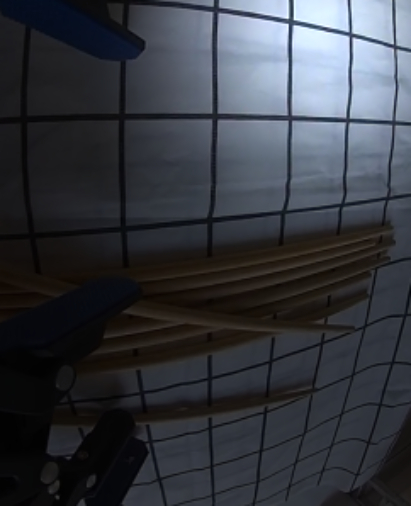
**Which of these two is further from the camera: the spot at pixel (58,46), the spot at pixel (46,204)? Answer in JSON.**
{"answer": "spot at pixel (46,204)"}

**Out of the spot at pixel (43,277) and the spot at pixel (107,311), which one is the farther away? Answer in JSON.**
{"answer": "spot at pixel (43,277)"}

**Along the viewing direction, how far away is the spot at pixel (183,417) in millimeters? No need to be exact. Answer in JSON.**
{"answer_mm": 200}

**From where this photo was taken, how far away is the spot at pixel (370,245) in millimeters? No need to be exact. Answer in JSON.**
{"answer_mm": 204}

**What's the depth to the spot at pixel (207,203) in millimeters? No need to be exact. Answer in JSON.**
{"answer_mm": 158}

